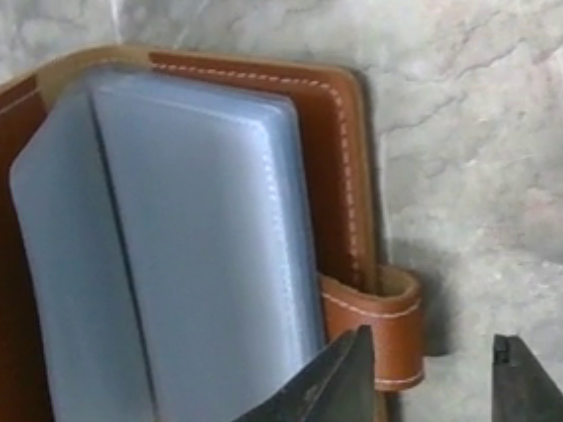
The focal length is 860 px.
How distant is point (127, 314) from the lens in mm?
210

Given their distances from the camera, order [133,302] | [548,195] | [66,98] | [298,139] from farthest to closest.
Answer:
1. [133,302]
2. [66,98]
3. [298,139]
4. [548,195]

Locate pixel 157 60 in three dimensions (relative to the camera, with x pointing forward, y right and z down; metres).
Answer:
(0.199, -0.026, -0.033)

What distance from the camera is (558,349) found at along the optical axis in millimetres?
158

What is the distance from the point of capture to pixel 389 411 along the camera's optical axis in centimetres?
19.7

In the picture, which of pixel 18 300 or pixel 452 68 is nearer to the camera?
pixel 452 68

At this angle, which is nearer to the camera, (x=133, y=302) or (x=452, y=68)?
(x=452, y=68)

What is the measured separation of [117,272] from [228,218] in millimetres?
39

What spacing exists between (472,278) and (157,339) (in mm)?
82

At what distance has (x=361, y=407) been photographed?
14.2 cm

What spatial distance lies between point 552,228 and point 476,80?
3.0 centimetres

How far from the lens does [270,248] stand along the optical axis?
0.572ft

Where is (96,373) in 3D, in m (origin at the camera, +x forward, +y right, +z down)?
(0.201, -0.039, 0.036)

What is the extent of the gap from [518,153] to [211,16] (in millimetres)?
76

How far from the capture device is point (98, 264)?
0.652 ft

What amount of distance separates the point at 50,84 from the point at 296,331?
7.2 centimetres

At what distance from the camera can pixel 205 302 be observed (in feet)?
0.64

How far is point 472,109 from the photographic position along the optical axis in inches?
6.01

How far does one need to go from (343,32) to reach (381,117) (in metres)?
0.02

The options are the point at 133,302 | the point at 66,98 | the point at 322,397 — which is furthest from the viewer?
the point at 133,302

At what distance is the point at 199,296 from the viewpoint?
196mm

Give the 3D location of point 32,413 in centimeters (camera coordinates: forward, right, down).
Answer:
(18.6, -4.9, 4.1)

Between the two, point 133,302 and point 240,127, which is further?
point 133,302
